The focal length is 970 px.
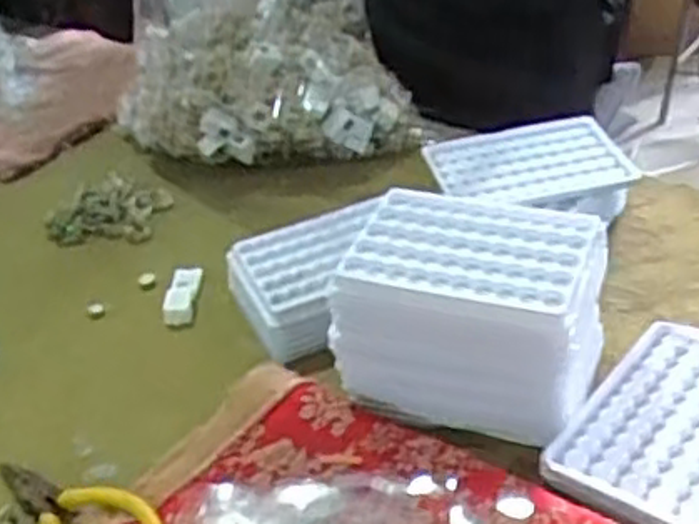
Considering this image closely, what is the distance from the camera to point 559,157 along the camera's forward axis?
2.181ft

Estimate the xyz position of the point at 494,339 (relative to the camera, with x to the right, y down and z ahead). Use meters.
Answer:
(0.071, 0.038, 0.472)

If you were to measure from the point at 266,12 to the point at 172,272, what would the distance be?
0.246 meters

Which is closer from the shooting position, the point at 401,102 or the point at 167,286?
the point at 167,286

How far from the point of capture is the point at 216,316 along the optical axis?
641mm

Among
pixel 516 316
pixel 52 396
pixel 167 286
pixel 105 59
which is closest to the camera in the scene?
pixel 516 316

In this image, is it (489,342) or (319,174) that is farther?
(319,174)

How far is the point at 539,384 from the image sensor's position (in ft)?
1.586

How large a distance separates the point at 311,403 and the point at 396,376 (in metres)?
0.048

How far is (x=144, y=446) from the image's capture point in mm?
550

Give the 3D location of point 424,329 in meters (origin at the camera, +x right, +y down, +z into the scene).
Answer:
(0.038, 0.034, 0.486)

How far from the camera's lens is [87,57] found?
3.190 feet

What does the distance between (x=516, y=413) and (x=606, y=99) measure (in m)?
0.834

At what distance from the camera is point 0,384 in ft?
1.993

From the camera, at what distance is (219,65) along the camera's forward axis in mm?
777

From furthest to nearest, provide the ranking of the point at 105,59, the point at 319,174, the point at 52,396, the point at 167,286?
1. the point at 105,59
2. the point at 319,174
3. the point at 167,286
4. the point at 52,396

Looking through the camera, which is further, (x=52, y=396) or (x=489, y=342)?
(x=52, y=396)

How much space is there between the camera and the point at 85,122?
2.805 ft

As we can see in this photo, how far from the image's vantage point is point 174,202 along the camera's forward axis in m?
0.753

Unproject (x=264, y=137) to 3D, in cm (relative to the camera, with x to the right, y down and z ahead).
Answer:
(-6.6, -9.7, 76.5)

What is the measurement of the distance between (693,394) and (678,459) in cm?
4.6

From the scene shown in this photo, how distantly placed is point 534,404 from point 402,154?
335mm

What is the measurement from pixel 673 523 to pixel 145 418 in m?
0.298
